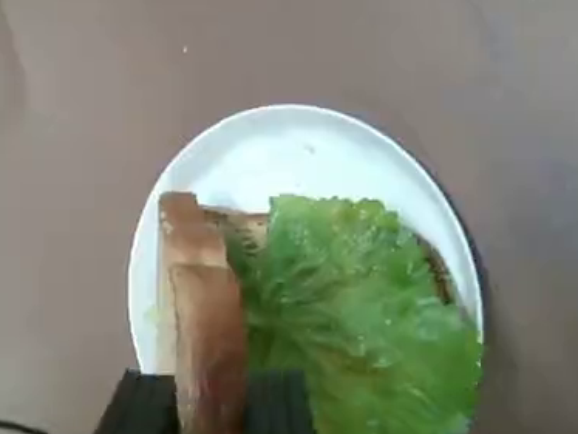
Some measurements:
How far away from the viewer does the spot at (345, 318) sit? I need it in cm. 22.0
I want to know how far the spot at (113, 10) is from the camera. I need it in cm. 36.0
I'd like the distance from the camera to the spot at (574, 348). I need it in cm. 23.0
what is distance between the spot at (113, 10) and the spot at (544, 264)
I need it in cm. 28.1
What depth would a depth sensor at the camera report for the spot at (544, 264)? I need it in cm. 23.5
